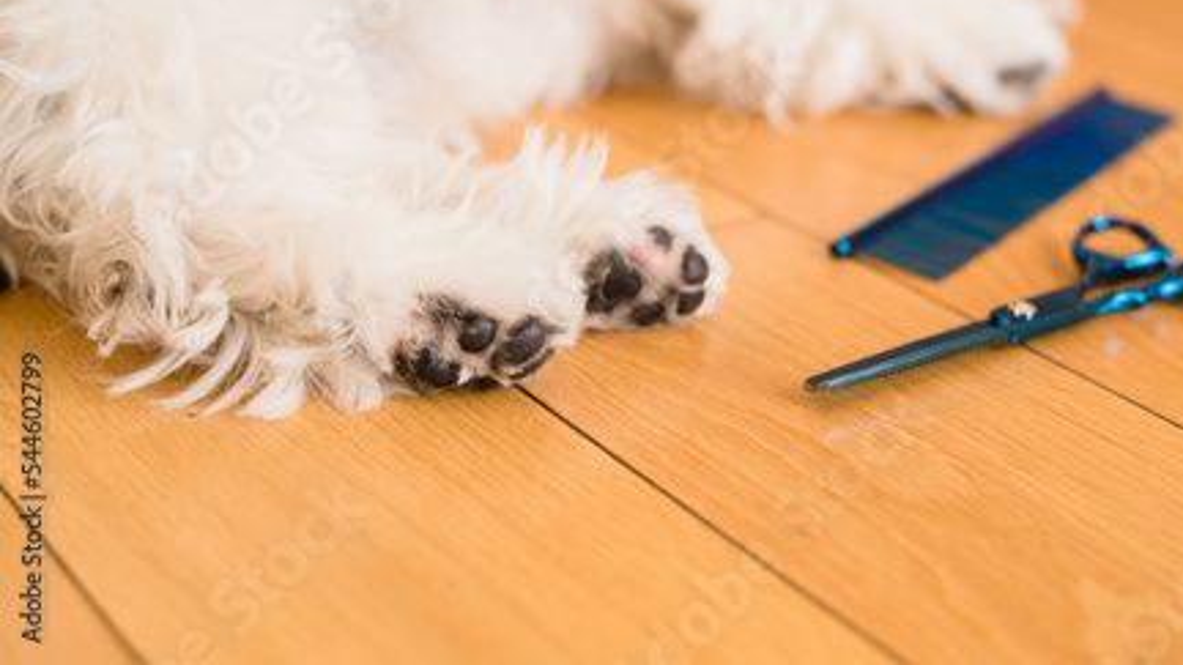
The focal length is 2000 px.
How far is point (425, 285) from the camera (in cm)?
57.4
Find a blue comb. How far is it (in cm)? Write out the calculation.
Position in the image: (1003, 190)
Edges: (836, 255), (1162, 113)
Apparent size = sqrt((1162 - 836)^2 + (255 - 113)^2) = 356 px
Real size: about 13.0 cm
Depth = focal length * real size / apparent size = 2000 * 13.0 / 356 = 73.0 cm
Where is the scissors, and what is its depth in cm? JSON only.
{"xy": [1085, 305], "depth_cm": 63.0}
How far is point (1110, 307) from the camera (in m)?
0.638
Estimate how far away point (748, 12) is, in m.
0.781
